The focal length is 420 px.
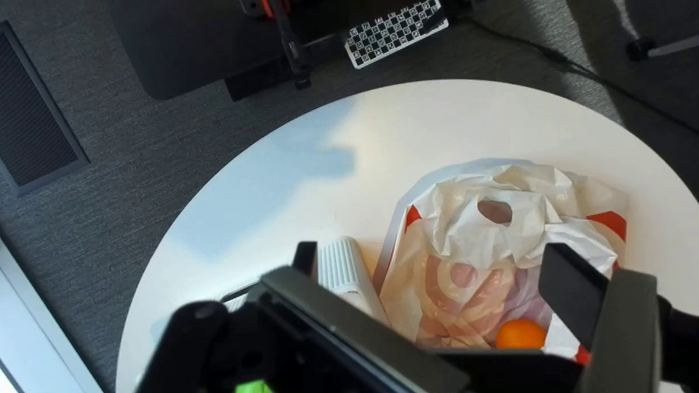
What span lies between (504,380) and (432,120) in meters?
0.526

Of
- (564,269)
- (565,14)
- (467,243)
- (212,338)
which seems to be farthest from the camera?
(565,14)

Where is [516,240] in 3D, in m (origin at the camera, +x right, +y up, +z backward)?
(0.206, -0.055, -0.513)

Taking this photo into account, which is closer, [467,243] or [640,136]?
[467,243]

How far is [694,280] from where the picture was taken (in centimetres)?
64.4

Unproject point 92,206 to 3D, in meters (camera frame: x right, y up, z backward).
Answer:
(-0.822, -0.033, -1.342)

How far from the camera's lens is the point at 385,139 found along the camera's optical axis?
58.4 cm

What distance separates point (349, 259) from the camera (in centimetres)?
53.0

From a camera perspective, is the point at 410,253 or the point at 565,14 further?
the point at 565,14

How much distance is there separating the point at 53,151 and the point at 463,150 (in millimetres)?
1293

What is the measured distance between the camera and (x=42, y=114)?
1279 mm

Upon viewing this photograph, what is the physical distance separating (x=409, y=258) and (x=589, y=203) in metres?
0.255

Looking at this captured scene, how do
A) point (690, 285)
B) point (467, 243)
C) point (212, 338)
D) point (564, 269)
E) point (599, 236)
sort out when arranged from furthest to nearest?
point (690, 285)
point (467, 243)
point (599, 236)
point (564, 269)
point (212, 338)

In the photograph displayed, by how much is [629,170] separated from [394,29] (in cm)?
77.9

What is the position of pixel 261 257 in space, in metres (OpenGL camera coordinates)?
(-0.126, -0.088, -0.600)

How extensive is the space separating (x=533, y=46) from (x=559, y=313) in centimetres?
132.4

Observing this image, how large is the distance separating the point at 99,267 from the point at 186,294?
0.977m

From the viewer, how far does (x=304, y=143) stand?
580 mm

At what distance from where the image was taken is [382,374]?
0.077 meters

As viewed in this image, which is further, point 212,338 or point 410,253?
point 410,253

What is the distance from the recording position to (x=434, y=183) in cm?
59.8

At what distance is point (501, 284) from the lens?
1.909 feet

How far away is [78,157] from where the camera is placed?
1311mm
